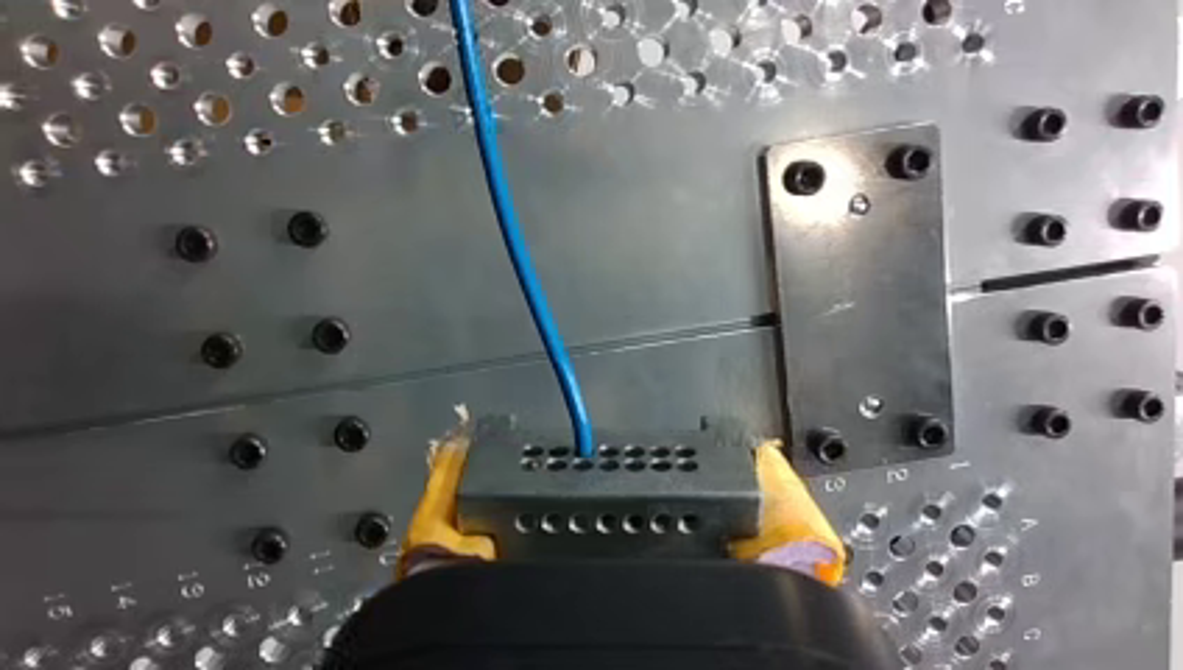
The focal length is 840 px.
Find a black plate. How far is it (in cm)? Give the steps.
Location: (860, 294)
Opposite edges: (848, 133), (875, 464)
Size in pixels = sqrt((875 - 848)^2 + (464 - 133)^2) = 332 px
Physical size: about 9.9 cm
Depth = focal length * physical size / size in pixels = 840 * 9.9 / 332 = 25.0 cm
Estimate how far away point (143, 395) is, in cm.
24.1
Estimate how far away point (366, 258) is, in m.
0.238
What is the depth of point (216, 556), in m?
0.254
